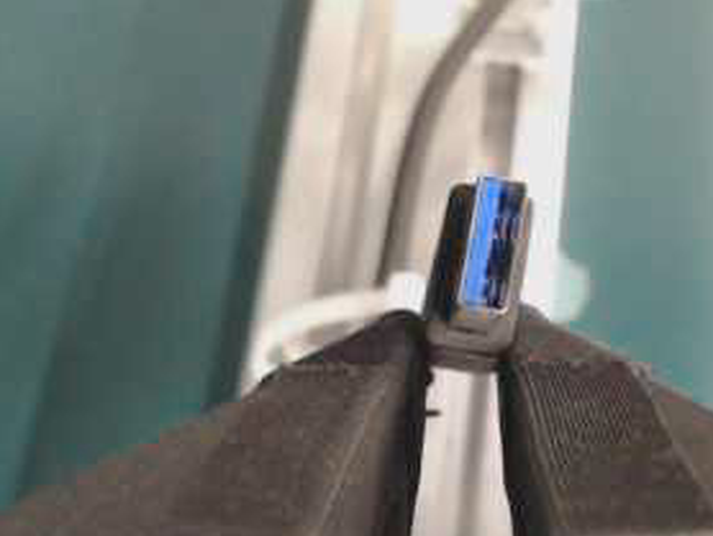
Q1. Point (368, 237) or point (239, 442), farther from camera?
A1. Point (368, 237).

Q2. Point (691, 444) or point (601, 216), farther from camera?
A2. Point (601, 216).

Q3. Point (11, 188) is how far from the camera? No need to be exact.
A3. 37 centimeters.

Q4. How much distance separates the camera from point (52, 465)? No need to be exact.
A4. 34 centimeters.

